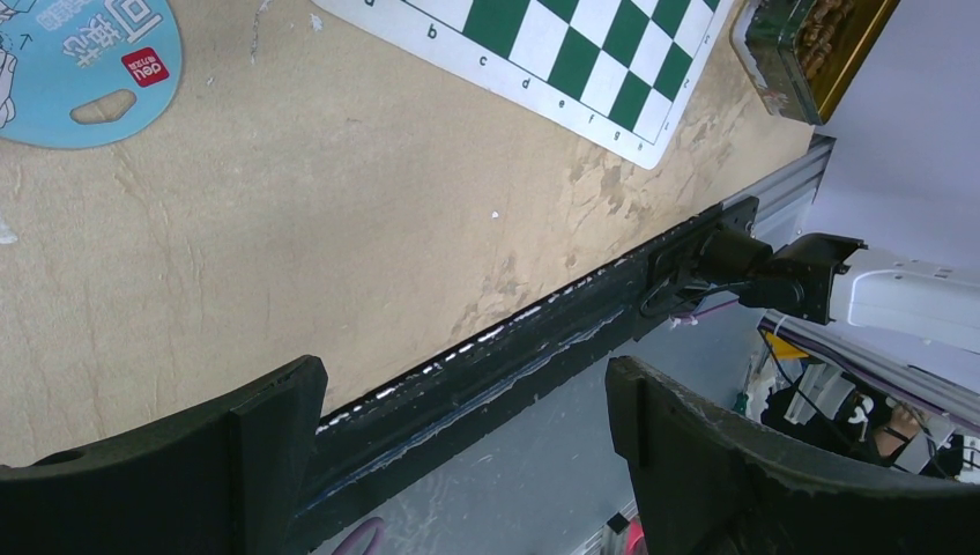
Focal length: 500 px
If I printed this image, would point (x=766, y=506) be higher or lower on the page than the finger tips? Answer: Lower
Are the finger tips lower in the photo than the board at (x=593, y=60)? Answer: Yes
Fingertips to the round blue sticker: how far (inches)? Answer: About 7.1 in
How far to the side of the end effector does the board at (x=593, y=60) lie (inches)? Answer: Right: 2.9 in
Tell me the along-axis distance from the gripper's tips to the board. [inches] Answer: About 10.2 in
